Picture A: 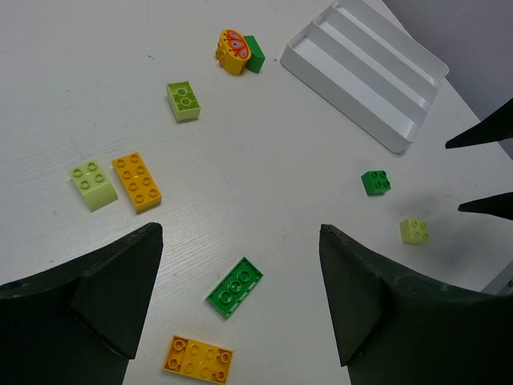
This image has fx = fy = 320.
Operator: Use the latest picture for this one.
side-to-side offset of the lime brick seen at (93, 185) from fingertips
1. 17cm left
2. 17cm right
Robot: 1.
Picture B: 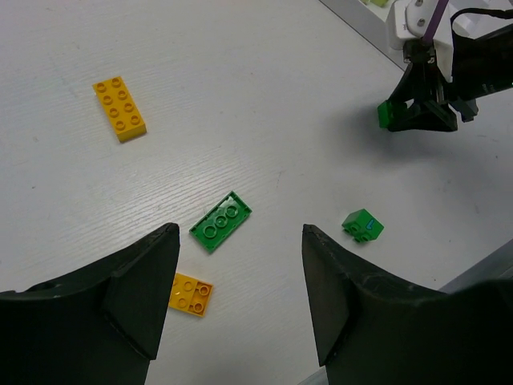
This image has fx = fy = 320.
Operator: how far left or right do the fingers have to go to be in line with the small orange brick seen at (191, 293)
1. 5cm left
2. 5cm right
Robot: 1.
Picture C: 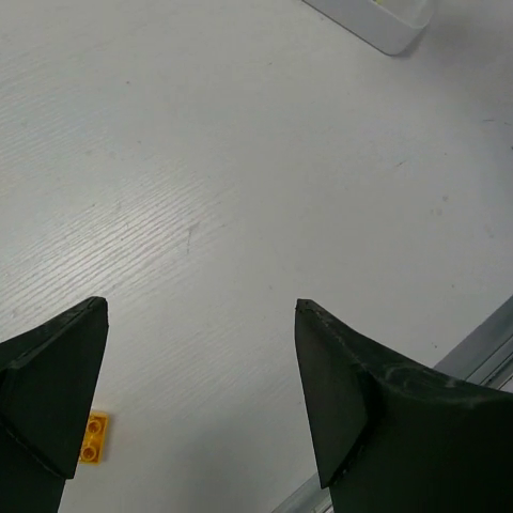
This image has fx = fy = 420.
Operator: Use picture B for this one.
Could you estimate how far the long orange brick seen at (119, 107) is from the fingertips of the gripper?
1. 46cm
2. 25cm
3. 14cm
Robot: 2.
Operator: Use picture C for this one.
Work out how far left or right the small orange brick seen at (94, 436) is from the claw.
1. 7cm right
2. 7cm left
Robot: 2.
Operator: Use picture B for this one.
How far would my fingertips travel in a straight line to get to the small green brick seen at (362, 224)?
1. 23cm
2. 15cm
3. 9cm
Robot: 1.
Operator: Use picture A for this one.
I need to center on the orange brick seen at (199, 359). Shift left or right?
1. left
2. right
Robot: 1.
